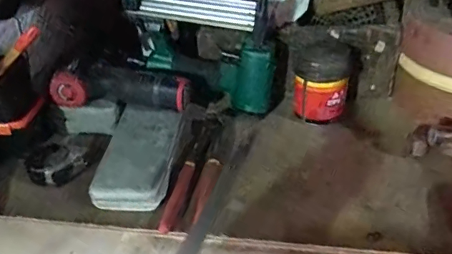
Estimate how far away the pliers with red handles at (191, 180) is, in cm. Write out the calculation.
Opposite edges: (210, 117), (170, 231)
Physical size ≈ 15.4 cm
Size in pixels = √((210 - 170)² + (231 - 117)²) = 121 px
Focal length ≈ 460 px
Depth = focal length · physical size / size in pixels = 460 · 15.4 / 121 = 58.5 cm
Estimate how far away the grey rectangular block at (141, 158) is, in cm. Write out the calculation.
Opposite edges: (147, 109), (122, 211)
Physical size ≈ 13.7 cm
Size in pixels = √((147 - 122)² + (211 - 109)²) = 105 px
Depth = focal length · physical size / size in pixels = 460 · 13.7 / 105 = 60.0 cm
